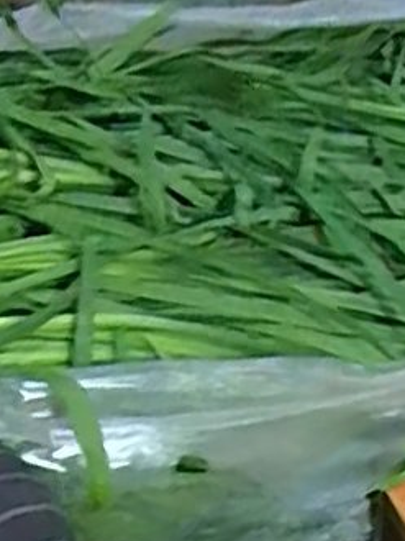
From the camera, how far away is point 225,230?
1.699ft

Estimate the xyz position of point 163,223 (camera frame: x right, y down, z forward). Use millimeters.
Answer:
(-21, -25, 513)

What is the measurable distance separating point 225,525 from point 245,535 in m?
0.016

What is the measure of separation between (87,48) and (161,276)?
0.241 meters

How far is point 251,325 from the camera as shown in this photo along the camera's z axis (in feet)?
1.661

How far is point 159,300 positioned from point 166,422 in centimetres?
8.8

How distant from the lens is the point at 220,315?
50.5 cm

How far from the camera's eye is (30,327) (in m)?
0.453

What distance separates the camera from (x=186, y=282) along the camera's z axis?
19.96 inches

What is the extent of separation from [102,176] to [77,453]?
186 mm

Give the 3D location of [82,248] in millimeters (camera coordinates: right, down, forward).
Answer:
(-61, -11, 489)

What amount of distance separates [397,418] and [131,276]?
0.514ft

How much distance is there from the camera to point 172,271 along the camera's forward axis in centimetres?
50.7

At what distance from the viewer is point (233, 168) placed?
23.24 inches

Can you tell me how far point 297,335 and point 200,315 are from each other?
5.4cm

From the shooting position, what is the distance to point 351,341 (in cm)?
51.6

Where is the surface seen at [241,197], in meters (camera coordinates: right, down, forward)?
(0.021, -0.039, 0.505)

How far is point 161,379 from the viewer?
441 mm
